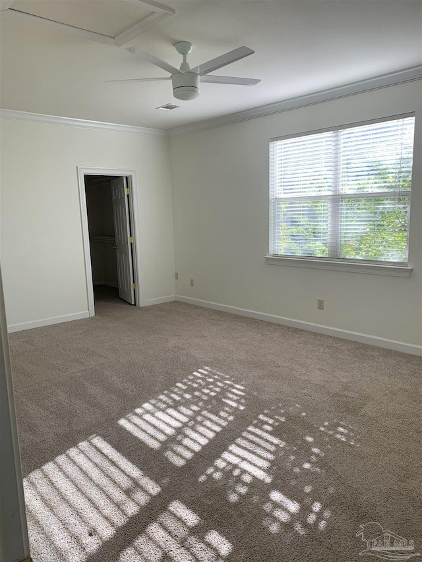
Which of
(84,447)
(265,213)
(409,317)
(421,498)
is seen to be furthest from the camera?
(265,213)

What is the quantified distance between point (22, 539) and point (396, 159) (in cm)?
395

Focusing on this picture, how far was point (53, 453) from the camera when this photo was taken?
2.45 metres

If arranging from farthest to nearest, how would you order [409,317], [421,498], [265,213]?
[265,213]
[409,317]
[421,498]

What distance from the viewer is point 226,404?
3029mm

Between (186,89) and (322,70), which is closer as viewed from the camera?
(186,89)

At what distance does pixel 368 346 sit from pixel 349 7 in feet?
9.95

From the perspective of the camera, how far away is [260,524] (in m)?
1.86

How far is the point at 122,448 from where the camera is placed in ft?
8.18

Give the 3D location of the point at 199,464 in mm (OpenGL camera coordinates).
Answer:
(-67, -1076, -2312)

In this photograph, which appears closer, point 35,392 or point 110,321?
point 35,392

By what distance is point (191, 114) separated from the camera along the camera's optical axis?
5.02m

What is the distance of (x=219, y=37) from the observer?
8.91ft

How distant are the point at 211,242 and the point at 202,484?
398cm

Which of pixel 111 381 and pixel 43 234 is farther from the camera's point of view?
pixel 43 234

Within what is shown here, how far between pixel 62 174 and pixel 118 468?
397 centimetres

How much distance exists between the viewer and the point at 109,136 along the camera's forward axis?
18.0 feet

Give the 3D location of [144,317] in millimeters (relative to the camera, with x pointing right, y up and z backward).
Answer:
(-931, -510, -5559)

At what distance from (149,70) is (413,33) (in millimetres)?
2007

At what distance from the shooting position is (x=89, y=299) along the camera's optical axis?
555 cm

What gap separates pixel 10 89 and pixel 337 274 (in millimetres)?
3777

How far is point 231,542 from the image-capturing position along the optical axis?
69.6 inches

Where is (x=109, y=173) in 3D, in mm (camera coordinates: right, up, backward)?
(-1431, 1510, -5555)
